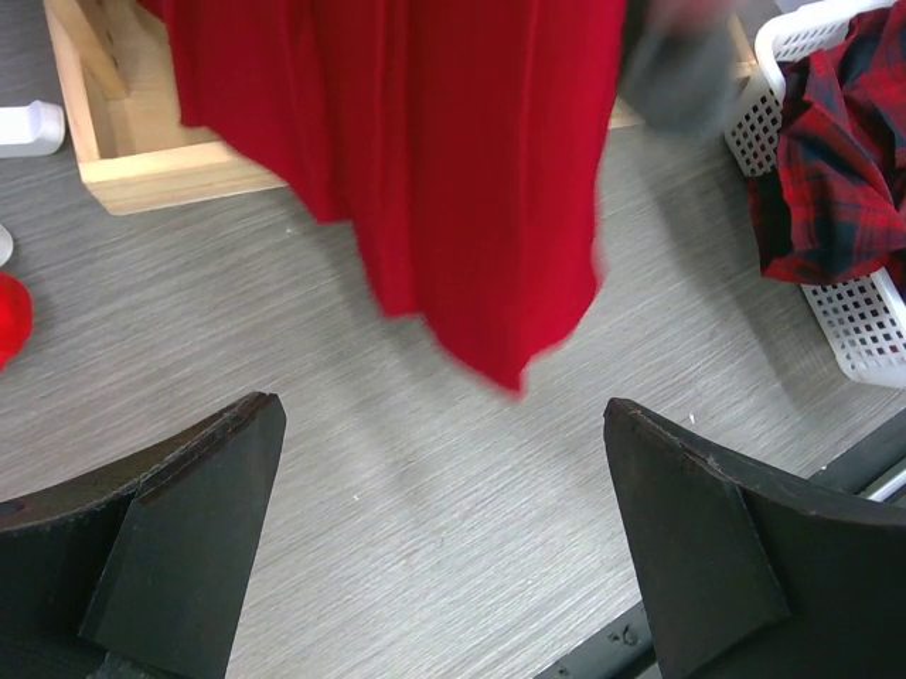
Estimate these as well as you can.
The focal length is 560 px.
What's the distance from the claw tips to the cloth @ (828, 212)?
38.3 cm

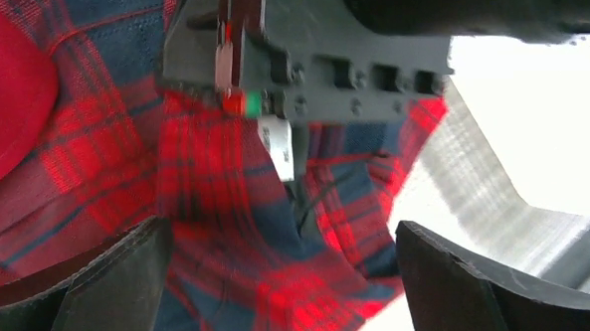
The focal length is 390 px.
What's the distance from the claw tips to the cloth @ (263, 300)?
6.3 cm

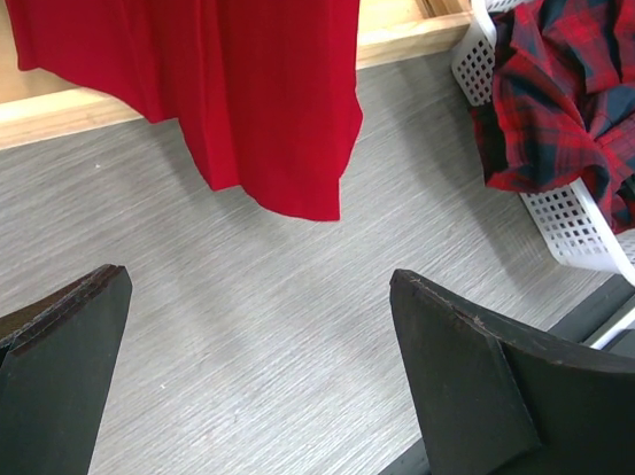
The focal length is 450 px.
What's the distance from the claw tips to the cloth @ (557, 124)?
37.1 cm

